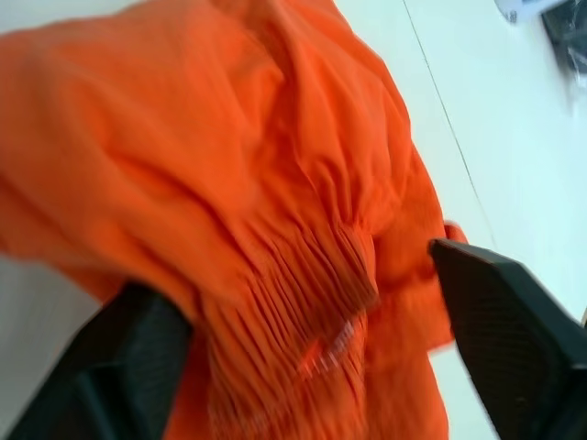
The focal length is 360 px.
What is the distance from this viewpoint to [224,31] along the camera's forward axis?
0.09 m

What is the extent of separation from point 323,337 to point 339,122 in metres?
0.06

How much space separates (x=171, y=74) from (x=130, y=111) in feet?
0.04

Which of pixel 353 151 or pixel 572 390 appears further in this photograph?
pixel 353 151

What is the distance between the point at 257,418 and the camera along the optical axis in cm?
8.4

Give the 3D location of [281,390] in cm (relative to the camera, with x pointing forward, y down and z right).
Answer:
(8.6, 4.1, -0.2)

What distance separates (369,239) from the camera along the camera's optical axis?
11.0cm

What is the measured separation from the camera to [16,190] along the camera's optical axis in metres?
0.06

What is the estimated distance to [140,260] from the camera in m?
0.07

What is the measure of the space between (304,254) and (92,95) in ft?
0.19

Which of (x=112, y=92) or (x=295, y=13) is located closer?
(x=112, y=92)

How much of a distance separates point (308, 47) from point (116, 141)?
2.45 inches

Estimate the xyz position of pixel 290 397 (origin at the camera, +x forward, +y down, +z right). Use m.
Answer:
(0.088, 0.044, 0.000)

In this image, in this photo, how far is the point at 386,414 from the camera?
11.2 cm

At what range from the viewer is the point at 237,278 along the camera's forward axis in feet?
0.26

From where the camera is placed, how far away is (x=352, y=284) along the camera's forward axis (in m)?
0.10

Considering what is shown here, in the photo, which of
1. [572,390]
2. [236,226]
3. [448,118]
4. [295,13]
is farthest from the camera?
[448,118]
